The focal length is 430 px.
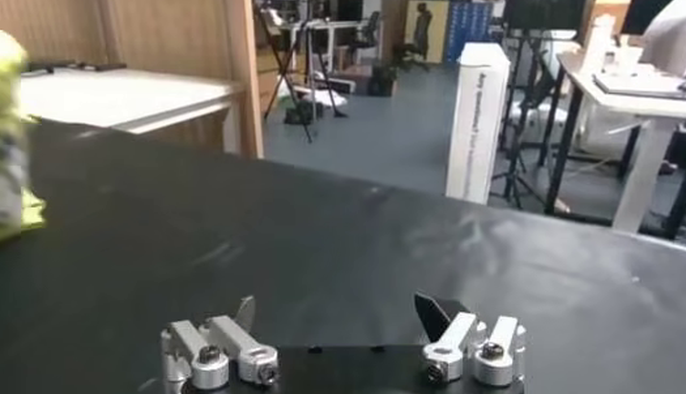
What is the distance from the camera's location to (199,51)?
1576mm

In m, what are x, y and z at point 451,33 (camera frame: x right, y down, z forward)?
(1.427, -2.170, 5.824)

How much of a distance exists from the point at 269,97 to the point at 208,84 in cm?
287.2

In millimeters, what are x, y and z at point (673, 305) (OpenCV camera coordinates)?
(276, 91, 373)

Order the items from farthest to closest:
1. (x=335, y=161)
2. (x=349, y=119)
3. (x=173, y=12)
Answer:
1. (x=349, y=119)
2. (x=335, y=161)
3. (x=173, y=12)

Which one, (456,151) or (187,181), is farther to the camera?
(456,151)

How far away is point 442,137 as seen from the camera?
12.105ft

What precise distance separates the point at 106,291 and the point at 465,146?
990 millimetres

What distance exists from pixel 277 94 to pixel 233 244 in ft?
13.211

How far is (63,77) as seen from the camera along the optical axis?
1.311 m

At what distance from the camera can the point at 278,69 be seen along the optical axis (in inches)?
155.13

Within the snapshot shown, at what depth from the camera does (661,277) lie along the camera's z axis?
1.346ft

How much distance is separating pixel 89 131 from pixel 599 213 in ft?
8.226

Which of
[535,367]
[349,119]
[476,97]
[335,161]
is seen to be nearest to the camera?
[535,367]

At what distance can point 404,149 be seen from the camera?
3361 mm

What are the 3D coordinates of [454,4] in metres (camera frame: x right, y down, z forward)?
(1.432, -2.499, 5.706)

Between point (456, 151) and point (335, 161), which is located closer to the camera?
point (456, 151)

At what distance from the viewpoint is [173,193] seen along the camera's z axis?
0.533m

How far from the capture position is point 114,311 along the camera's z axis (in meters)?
0.330

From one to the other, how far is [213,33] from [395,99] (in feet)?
11.628

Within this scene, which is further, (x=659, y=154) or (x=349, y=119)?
(x=349, y=119)

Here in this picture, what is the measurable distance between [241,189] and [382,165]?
8.246 ft

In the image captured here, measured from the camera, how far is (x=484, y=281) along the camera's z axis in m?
0.392
